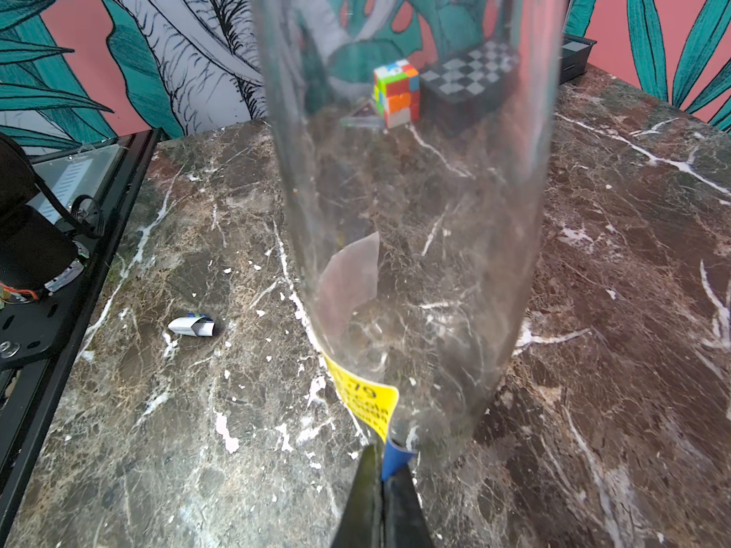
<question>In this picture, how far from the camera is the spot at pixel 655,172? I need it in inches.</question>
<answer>12.3 in</answer>
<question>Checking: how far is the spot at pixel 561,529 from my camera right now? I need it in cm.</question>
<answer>15.8 cm</answer>
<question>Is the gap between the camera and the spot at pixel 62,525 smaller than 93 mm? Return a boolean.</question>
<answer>false</answer>
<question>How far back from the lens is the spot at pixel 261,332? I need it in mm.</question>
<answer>265 mm</answer>
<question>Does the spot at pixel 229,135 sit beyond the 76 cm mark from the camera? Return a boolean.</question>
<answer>false</answer>
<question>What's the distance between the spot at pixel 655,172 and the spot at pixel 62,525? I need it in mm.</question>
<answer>566 mm</answer>
